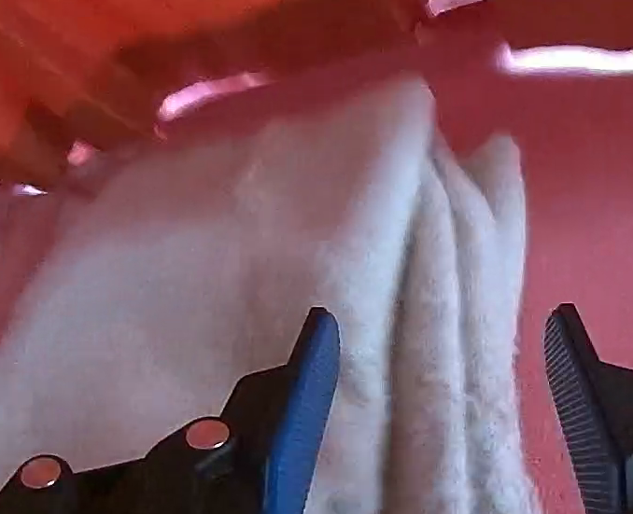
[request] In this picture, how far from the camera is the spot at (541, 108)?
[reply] The camera is 28.0 centimeters from the spot at (541, 108).
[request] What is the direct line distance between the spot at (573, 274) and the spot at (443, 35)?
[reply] I'd say 21.3 centimeters.
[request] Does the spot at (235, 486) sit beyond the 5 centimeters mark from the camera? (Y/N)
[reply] Y
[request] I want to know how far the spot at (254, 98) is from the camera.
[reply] Estimated at 40.6 centimeters.
